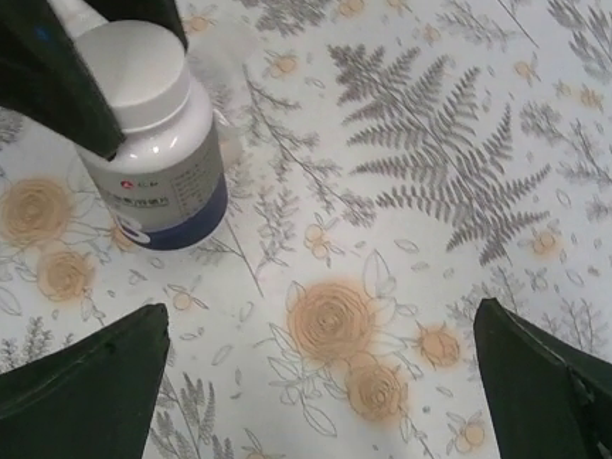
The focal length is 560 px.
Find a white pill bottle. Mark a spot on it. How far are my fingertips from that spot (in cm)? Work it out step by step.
Where the fingertips would meet: pixel (321, 318), depth ≈ 14.9 cm
White pill bottle: pixel (163, 190), depth ≈ 19.8 cm
Forward = object depth − fingertip depth = 19.8 − 14.9 = 4.9 cm
Right of the fingertips ≈ -5.7 cm
Down from the fingertips ≈ -3.9 cm
Distance = √(forward² + right² + down²) = √(4.9² + (-5.7)² + (-3.9)²) = 8.5 cm
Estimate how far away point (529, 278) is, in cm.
29.1
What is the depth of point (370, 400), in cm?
27.3
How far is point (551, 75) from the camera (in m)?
0.326
